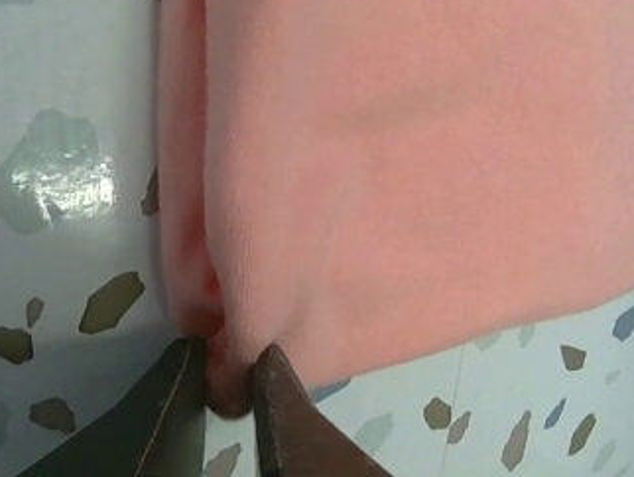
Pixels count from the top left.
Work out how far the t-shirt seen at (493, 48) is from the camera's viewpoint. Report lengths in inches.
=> 6.7
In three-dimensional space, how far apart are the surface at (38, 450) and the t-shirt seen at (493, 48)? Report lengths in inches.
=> 4.9
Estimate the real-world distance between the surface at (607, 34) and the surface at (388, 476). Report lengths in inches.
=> 5.7
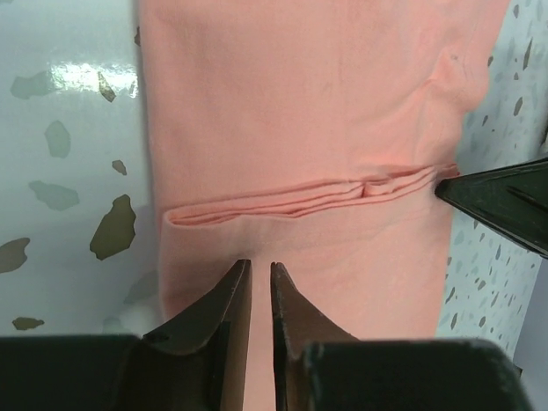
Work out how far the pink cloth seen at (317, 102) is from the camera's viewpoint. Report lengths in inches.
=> 6.3
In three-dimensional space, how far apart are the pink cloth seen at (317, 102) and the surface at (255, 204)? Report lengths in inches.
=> 2.2
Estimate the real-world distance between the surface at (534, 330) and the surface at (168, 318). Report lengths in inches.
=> 28.2
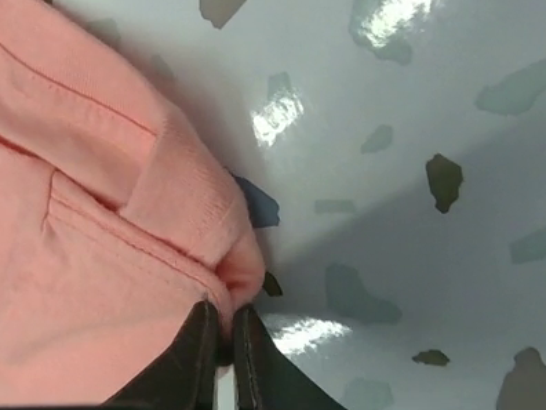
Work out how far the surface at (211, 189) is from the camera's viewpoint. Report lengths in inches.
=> 5.5
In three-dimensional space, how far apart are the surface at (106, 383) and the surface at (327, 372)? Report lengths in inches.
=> 3.1
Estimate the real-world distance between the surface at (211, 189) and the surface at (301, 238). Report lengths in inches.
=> 1.0
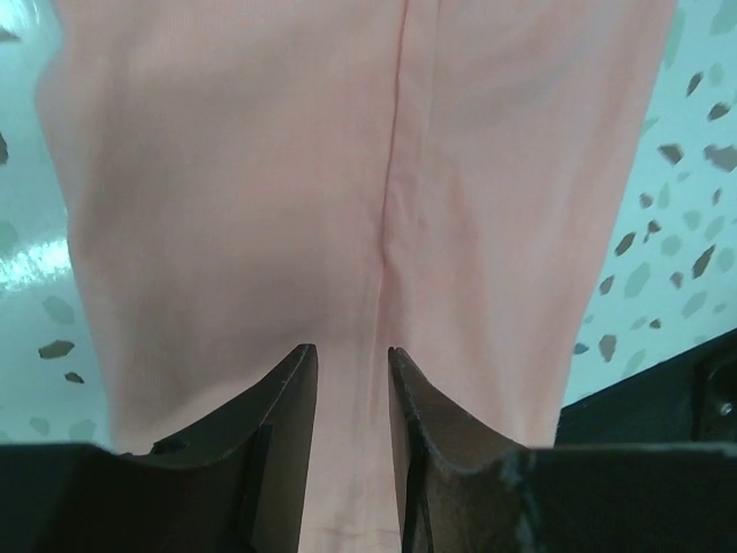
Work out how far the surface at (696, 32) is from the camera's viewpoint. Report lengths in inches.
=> 7.6
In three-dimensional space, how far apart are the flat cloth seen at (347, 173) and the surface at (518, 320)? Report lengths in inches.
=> 4.4
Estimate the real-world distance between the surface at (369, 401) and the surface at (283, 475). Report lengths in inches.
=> 4.5
